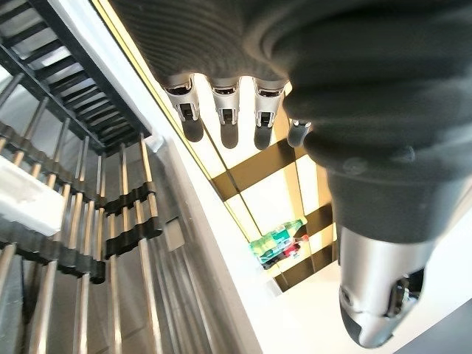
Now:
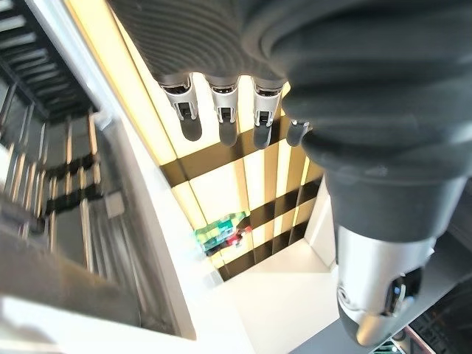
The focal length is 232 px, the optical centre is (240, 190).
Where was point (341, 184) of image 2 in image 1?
on the gripper
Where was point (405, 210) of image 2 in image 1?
on the gripper
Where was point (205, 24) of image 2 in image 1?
on the gripper
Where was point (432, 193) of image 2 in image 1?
on the gripper
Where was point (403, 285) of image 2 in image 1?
on the gripper
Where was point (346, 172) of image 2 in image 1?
on the gripper
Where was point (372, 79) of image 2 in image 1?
on the gripper
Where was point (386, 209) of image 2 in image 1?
on the gripper
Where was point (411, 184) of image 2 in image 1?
on the gripper
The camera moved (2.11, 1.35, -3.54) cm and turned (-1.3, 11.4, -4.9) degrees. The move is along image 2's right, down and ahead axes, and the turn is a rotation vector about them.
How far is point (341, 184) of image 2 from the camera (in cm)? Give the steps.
Same point in image 1: it moves with the camera, so can't triangulate
Depth ≈ 6.7 cm
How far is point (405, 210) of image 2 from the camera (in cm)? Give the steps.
Same point in image 1: it moves with the camera, so can't triangulate
Depth ≈ 6.1 cm
